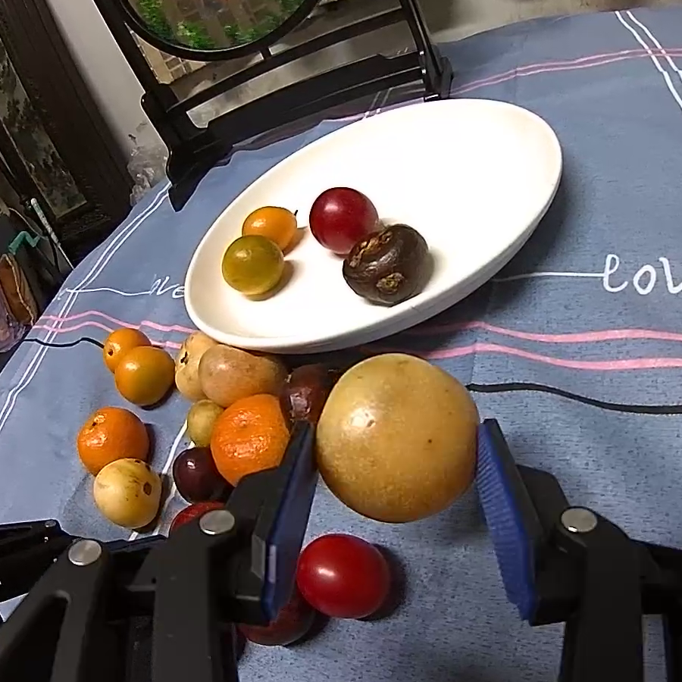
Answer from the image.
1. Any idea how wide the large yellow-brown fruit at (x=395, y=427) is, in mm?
40 millimeters
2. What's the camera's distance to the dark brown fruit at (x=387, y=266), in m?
0.229 meters
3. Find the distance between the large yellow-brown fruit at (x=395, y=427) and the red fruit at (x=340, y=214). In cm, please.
18.3 centimeters
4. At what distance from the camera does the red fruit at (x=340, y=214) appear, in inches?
10.5 inches
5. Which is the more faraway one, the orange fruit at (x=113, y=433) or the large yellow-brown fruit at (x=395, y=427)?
the orange fruit
